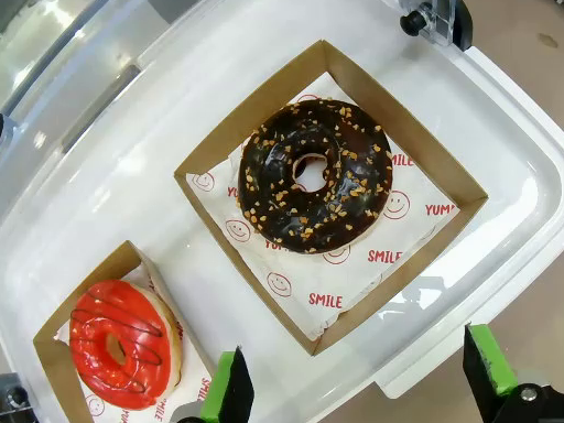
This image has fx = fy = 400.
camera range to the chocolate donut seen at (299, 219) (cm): 21.2
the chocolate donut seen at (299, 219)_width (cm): 8.8
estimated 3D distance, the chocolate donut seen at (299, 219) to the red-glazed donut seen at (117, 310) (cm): 13.4
